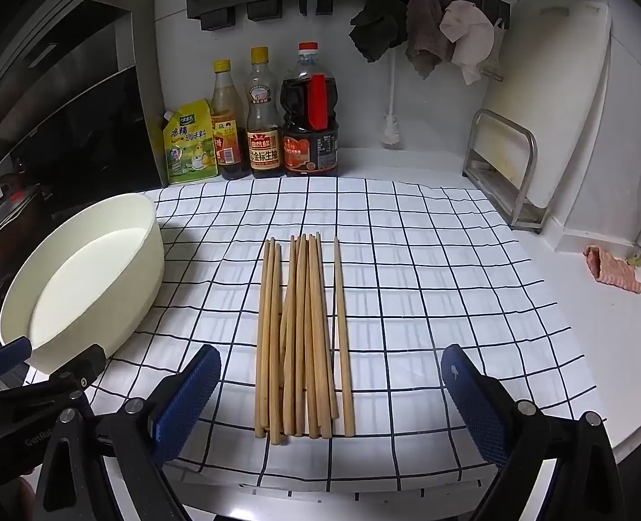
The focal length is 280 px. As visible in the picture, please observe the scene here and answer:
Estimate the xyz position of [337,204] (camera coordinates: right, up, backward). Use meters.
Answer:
(0.026, 0.086, -0.418)

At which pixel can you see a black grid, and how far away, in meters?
[419, 286], 0.291 meters

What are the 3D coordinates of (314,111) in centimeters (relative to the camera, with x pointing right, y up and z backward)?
(-1.2, 24.5, -40.4)

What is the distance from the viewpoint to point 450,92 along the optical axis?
434 mm

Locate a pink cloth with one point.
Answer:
[613,270]

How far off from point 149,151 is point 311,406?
566 millimetres

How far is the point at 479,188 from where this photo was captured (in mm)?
463

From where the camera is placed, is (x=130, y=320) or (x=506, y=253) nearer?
(x=130, y=320)

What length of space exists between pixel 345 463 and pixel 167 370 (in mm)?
178

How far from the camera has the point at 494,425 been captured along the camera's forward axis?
0.06m

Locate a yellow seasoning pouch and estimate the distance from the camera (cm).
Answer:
(189,143), 51.1 cm

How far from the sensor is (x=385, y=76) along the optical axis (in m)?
0.43

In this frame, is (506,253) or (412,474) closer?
(412,474)

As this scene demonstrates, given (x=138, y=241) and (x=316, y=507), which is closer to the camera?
(x=316, y=507)

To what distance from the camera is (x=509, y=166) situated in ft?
1.21

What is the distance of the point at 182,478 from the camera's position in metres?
0.14

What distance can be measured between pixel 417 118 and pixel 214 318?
51.4 centimetres

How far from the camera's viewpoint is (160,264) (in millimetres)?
287

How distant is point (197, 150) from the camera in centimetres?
51.5

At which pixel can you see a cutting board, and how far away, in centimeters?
[522, 161], 33.0 centimeters

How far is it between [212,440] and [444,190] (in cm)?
48.8
